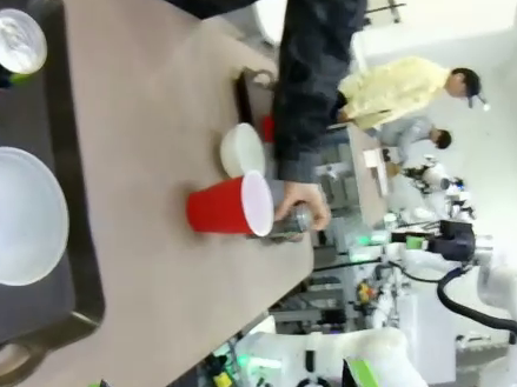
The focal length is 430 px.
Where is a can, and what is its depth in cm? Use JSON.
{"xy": [5, 54], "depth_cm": 26.8}
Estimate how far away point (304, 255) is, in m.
1.212
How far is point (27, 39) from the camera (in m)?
0.285
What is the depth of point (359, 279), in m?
2.528
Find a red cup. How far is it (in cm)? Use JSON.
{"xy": [236, 205], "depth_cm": 62.1}
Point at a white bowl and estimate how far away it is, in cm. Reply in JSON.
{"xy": [8, 219], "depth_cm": 36.8}
